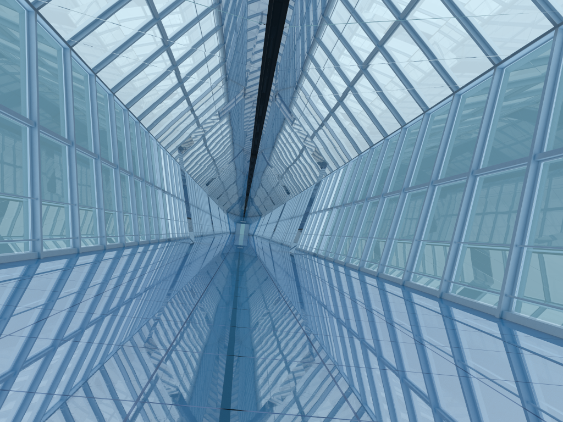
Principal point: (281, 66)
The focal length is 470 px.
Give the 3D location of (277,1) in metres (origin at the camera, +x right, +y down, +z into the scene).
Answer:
(-0.06, -0.86, 6.26)

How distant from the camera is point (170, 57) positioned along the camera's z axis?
374 inches

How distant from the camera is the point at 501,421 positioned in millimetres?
2304

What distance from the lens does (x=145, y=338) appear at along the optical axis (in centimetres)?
322

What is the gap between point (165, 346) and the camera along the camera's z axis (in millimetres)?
3054

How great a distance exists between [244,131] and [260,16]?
27.2ft

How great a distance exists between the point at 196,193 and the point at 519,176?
26143 mm

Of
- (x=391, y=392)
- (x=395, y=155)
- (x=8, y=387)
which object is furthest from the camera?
(x=395, y=155)

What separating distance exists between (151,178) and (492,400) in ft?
61.6

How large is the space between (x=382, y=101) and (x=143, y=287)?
297 inches

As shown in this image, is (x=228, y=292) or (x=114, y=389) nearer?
(x=114, y=389)

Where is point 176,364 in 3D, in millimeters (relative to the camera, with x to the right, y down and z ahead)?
(-607, 1722, 2684)

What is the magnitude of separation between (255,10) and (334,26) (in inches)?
48.6

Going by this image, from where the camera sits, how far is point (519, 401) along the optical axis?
2.64 meters

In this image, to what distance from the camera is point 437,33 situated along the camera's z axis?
296 inches

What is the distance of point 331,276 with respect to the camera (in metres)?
10.4

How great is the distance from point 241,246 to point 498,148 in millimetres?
22209

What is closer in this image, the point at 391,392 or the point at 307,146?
the point at 391,392

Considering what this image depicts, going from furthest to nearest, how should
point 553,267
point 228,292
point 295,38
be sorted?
point 553,267, point 295,38, point 228,292

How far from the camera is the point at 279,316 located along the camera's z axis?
15.1ft

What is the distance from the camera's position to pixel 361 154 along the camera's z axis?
20.7 m

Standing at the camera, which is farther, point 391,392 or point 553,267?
point 553,267

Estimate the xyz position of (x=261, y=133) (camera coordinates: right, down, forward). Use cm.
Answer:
(-64, 215, 1474)
